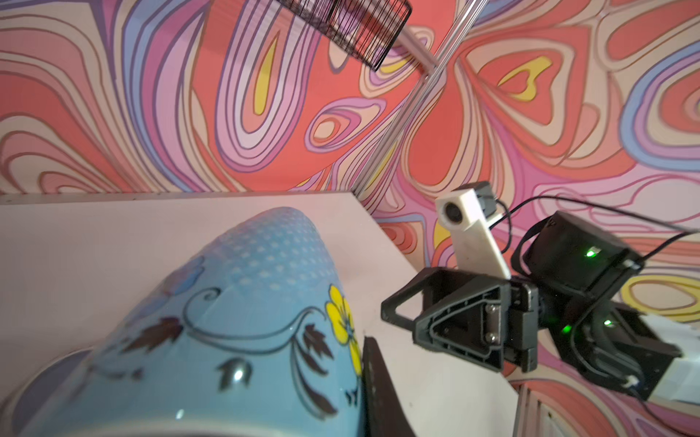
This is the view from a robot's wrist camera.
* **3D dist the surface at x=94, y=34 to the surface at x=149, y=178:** 216 mm.
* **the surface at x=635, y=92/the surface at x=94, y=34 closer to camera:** The surface at x=94, y=34.
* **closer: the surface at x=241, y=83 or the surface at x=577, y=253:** The surface at x=577, y=253.
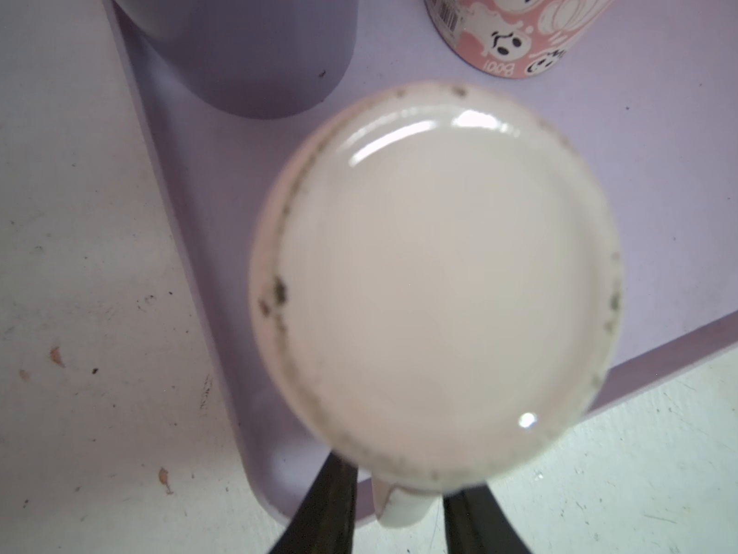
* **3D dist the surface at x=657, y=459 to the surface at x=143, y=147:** 288 mm.
